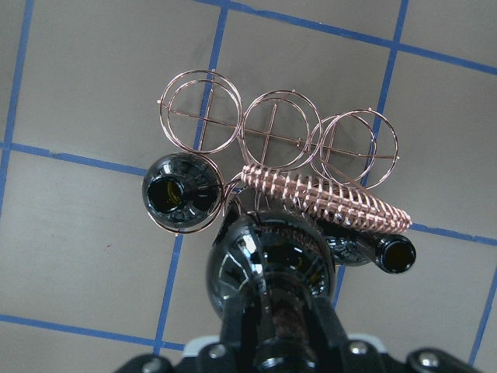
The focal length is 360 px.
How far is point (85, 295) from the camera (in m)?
0.50
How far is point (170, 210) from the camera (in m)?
0.24
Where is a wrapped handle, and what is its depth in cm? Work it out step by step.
Location: (327, 200)
Edges: (240, 172), (410, 225)
Size in pixels = sqrt((410 - 240)^2 + (225 - 172)^2) = 178 px
Real size ≈ 9.5 cm
Distance from the camera = focal length * real size / size in pixels = 360 * 9.5 / 178 = 19.2 cm
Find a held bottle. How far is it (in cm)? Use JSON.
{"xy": [272, 261], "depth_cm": 17.3}
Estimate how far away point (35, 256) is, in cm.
49.0
